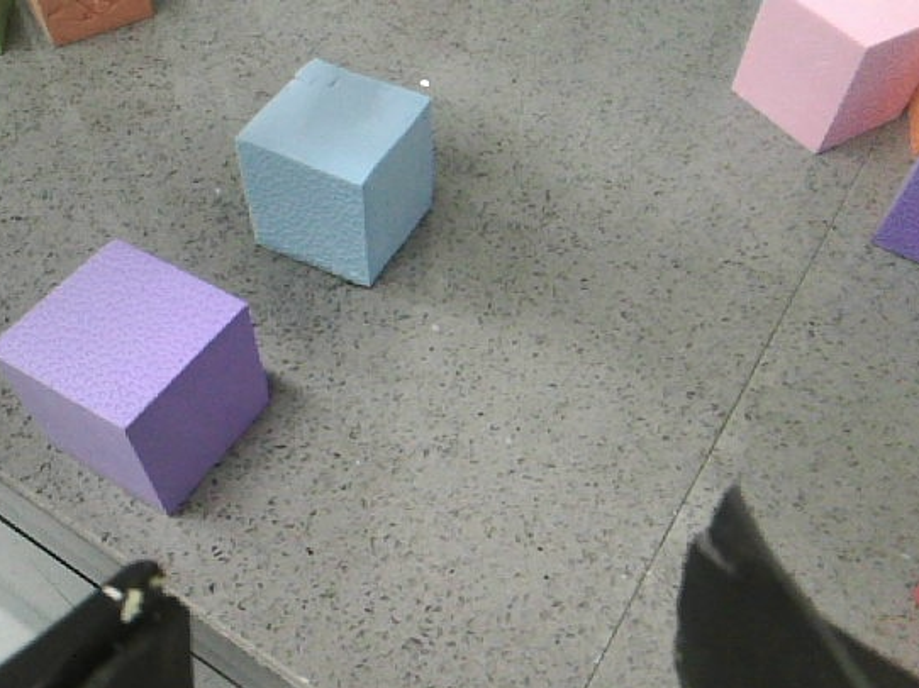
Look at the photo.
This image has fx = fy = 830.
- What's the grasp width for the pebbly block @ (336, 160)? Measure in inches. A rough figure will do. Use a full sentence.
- Edge to edge, the pebbly block @ (336, 160) spans 4 in.
